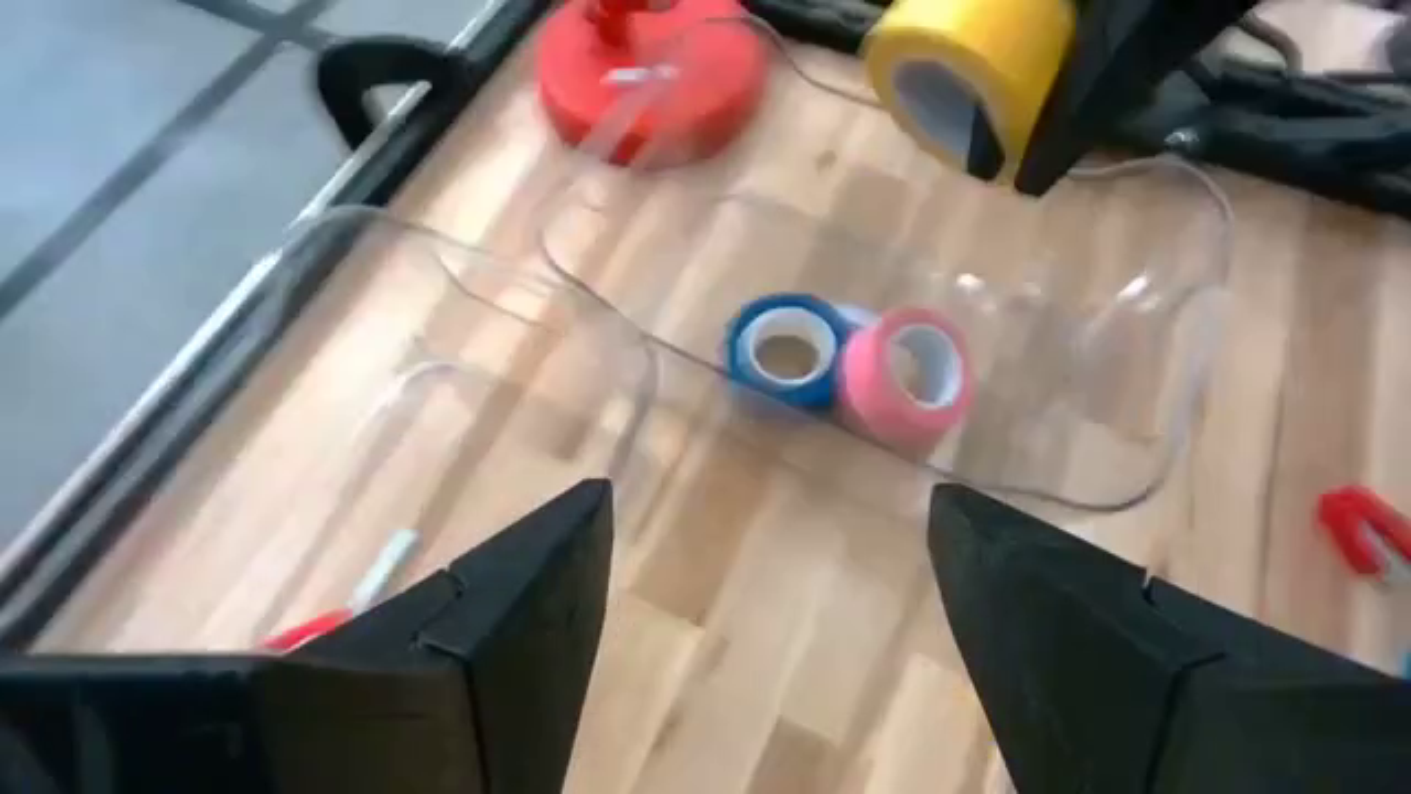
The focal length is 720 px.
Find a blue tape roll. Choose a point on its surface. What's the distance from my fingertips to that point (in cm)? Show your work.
Where the fingertips would meet: pixel (776, 529), depth ≈ 11.0 cm
Blue tape roll: pixel (796, 316), depth ≈ 36.2 cm
Forward = object depth - fingertip depth = 36.2 - 11.0 = 25.2 cm
Right of the fingertips ≈ 3.4 cm
Down from the fingertips ≈ -6.4 cm
Distance = √(forward² + right² + down²) = √(25.2² + 3.4² + (-6.4)²) = 26.2 cm
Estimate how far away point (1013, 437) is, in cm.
36.4
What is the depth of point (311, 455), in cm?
36.4
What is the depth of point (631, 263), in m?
0.41
